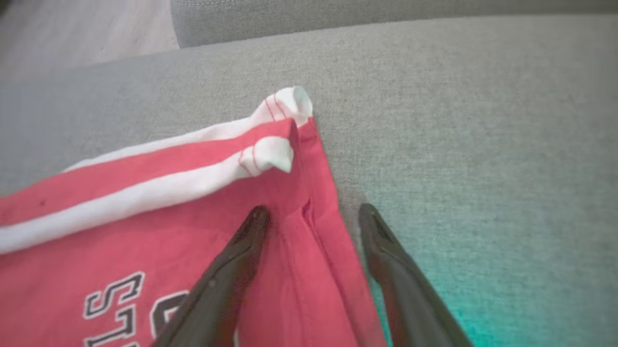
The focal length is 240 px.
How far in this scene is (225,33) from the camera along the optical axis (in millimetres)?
290

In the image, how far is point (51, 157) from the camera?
157mm

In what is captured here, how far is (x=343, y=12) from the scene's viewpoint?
0.809ft
